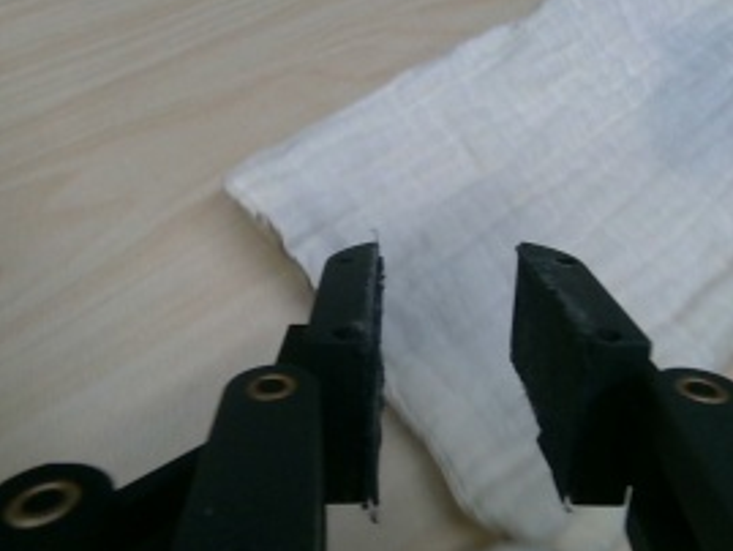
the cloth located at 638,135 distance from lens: 8.0in
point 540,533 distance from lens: 5.5in
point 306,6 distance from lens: 9.3in
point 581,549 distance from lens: 5.5in
